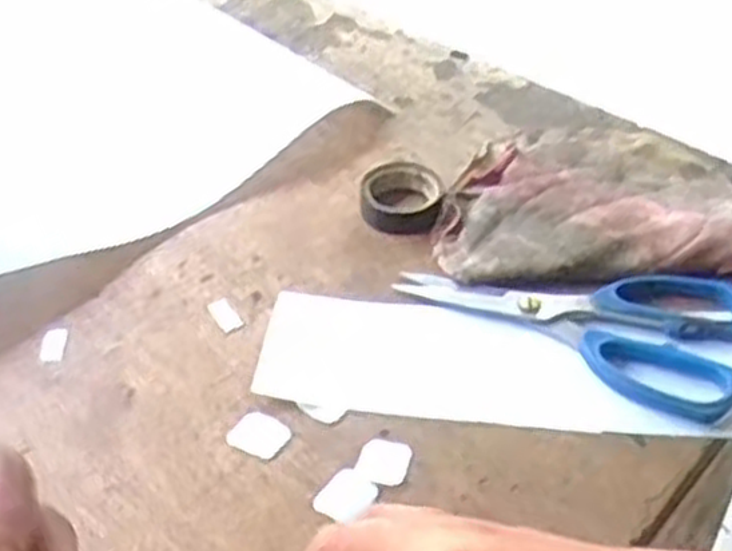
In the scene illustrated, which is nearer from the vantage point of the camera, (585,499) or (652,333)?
(585,499)

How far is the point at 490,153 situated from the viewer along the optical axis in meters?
0.610

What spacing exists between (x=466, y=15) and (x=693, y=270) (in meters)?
1.746

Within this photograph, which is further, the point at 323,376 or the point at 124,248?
the point at 124,248

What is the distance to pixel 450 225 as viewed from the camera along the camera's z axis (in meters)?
0.559

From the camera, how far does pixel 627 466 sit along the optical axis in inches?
17.39

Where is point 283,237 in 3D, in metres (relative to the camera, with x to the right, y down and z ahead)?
(-0.047, -0.022, 0.565)

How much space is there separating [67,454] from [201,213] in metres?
0.180

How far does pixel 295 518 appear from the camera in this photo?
0.424m

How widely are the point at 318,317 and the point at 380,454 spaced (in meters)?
0.092

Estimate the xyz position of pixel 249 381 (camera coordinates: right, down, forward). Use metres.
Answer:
(-0.057, 0.052, 0.480)

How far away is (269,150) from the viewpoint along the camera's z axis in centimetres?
62.4

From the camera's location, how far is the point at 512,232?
54.9cm

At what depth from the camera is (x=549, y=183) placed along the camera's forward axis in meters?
0.591

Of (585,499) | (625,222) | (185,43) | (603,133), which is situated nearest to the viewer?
(585,499)

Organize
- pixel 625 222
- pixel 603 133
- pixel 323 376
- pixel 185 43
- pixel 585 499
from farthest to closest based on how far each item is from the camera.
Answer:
pixel 185 43 → pixel 603 133 → pixel 625 222 → pixel 323 376 → pixel 585 499

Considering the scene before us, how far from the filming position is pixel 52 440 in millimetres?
456

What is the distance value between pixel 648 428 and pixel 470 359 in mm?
92

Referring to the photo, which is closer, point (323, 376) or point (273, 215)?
point (323, 376)

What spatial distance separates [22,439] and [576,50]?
5.814 feet

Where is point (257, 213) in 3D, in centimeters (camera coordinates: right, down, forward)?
(-6.4, -3.6, 58.1)

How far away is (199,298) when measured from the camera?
0.526 meters
